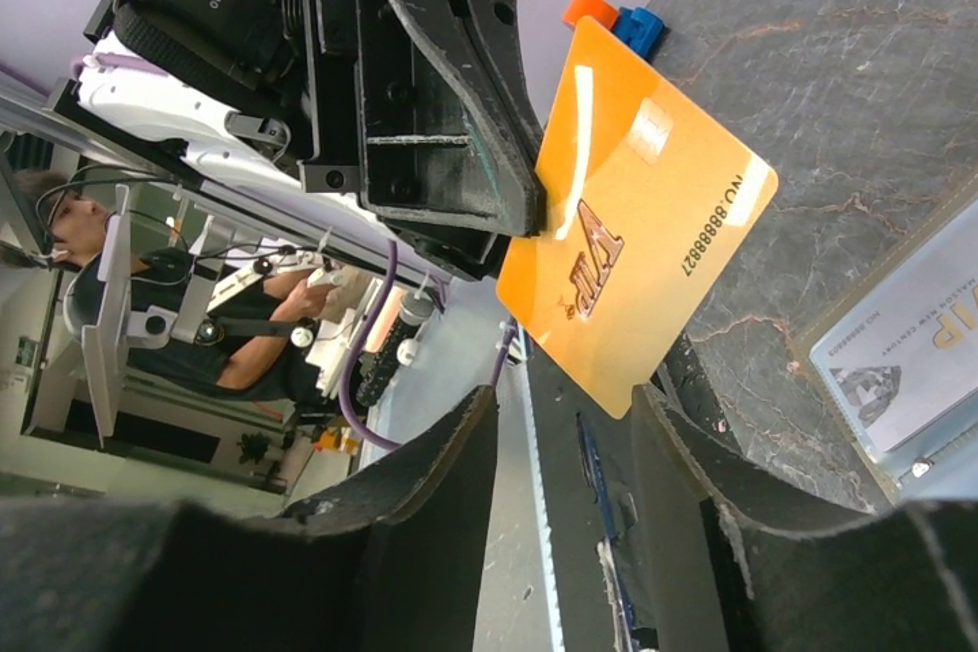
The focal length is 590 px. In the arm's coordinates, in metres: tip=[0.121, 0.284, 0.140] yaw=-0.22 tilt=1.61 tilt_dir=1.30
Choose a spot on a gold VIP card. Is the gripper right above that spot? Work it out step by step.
Gold VIP card: pixel (662, 189)
Going straight down, the gripper lands at: (870, 524)
Error right in the image ≈ 0.055 m (as if seen from straight overhead; perspective puts the point's pixel left of the landing spot)
Error up in the image ≈ 0.011 m
Image right, in the arm's axes = (cos(yaw), sin(yaw)) = (cos(-0.22), sin(-0.22)) = (0.976, -0.218)
Image up, in the arm's axes = (-sin(yaw), cos(yaw)) = (0.218, 0.976)
Move = error right × image right + error up × image up = 0.055 × (0.976, -0.218) + 0.011 × (0.218, 0.976) = (0.056, -0.001) m
New position = tip + move = (0.121, 0.284) + (0.056, -0.001) = (0.177, 0.283) m
Distance to move = √(0.056² + (-0.001)²) = 0.056 m
Lined up (within 0.02 m)? 0.056 ≥ 0.02, so no
